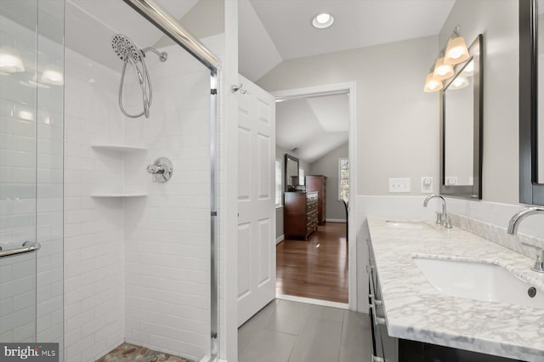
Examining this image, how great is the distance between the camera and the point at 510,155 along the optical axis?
112 cm

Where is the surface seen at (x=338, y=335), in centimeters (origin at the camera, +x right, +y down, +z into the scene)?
(52, 119, 191)

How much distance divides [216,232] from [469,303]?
1.26 metres

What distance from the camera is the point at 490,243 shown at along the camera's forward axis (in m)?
1.15

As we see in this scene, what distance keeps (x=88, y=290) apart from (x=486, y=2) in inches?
118

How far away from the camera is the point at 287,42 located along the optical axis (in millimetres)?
2301

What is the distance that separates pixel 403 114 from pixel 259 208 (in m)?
1.55

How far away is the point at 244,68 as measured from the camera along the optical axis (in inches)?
97.4

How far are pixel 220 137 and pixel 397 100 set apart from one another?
65.1 inches

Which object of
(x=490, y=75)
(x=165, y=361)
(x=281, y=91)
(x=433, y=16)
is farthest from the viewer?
(x=281, y=91)

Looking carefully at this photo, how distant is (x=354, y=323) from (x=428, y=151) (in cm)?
159

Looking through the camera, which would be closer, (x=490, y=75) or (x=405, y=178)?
(x=490, y=75)

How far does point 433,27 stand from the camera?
6.72ft

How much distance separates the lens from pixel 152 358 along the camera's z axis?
65.1 inches

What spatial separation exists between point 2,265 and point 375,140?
248 centimetres

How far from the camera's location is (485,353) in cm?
45

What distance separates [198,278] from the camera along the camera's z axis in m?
1.62

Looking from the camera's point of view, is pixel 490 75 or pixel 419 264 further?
pixel 490 75

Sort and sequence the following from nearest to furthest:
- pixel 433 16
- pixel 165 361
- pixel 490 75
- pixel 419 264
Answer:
1. pixel 419 264
2. pixel 490 75
3. pixel 165 361
4. pixel 433 16

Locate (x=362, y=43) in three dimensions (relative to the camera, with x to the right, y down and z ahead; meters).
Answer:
(0.84, -1.27, 2.27)

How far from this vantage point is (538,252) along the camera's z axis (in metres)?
0.77

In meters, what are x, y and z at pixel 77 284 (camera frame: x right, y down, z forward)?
(-1.27, 0.68, 1.61)
